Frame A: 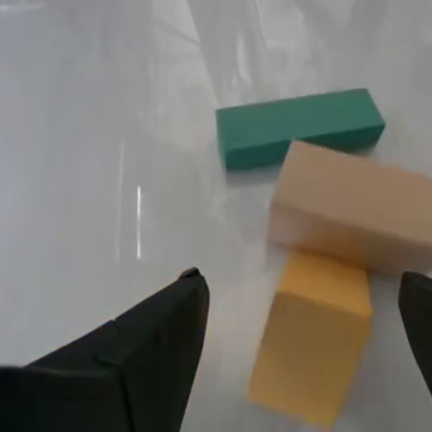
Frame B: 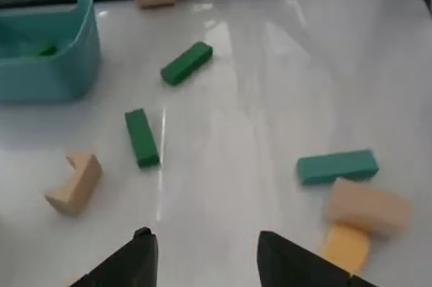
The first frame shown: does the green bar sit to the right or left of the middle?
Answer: right
